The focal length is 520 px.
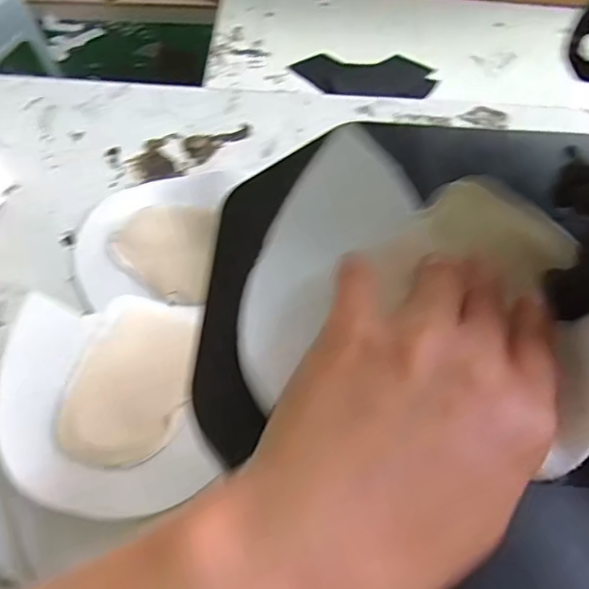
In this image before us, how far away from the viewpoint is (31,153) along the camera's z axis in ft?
1.633

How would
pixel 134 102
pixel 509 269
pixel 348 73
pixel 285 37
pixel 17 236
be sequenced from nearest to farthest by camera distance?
pixel 509 269
pixel 17 236
pixel 134 102
pixel 348 73
pixel 285 37

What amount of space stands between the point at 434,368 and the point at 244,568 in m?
0.068

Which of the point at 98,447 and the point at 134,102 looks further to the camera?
the point at 134,102

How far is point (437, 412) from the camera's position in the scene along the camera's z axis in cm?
13.6

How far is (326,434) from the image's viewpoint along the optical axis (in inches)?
5.34

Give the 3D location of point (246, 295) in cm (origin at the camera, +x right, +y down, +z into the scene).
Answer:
(-2.0, 0.0, 21.5)

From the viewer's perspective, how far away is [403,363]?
142 millimetres

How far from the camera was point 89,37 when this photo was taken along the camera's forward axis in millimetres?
1885

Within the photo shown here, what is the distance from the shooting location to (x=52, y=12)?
1.840 meters

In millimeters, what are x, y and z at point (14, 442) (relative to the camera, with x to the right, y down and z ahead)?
(-164, 86, 306)

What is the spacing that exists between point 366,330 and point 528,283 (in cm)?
10.0

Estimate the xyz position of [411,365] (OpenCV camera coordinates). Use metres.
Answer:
(0.032, 0.019, 0.141)

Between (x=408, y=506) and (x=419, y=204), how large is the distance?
15.2 centimetres

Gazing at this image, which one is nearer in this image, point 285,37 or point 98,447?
point 98,447

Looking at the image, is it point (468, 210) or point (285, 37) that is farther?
point (285, 37)

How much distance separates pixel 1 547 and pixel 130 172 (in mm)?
331

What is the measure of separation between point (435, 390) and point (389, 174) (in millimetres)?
129

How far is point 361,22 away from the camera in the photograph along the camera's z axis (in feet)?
2.338

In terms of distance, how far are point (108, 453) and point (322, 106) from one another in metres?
0.417

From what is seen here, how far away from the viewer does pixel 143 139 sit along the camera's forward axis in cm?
52.6

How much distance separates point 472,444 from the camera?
0.134m

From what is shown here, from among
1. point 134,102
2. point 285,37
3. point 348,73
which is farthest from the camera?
point 285,37
